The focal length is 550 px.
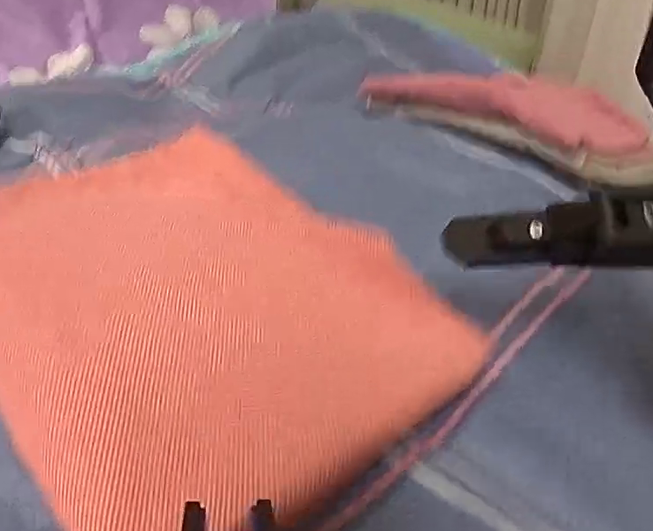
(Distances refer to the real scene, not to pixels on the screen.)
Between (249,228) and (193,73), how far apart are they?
1.984 feet

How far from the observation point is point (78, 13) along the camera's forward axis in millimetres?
917

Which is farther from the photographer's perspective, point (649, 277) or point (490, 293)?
point (649, 277)

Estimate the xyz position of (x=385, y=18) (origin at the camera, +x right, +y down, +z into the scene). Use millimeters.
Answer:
(120, -452, 913)

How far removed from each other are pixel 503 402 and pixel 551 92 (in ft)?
1.39

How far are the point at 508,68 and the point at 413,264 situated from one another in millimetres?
765

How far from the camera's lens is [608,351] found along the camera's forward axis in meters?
0.28

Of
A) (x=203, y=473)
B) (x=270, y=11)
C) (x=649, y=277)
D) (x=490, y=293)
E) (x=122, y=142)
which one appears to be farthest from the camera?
(x=270, y=11)

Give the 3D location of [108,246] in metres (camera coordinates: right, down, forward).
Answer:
(-0.100, -0.011, 0.238)

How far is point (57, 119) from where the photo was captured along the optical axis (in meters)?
0.57

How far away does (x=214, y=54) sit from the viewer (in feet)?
2.61

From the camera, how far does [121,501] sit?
0.465 feet

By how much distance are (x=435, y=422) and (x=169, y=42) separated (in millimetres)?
1060

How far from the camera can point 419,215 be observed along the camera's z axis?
0.36 m

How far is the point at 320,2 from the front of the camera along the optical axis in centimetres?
125.4

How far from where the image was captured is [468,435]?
0.22 meters

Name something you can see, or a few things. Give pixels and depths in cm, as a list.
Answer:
- folded coral garment (176, 317): 20.6 cm

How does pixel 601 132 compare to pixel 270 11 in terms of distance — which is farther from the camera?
pixel 270 11
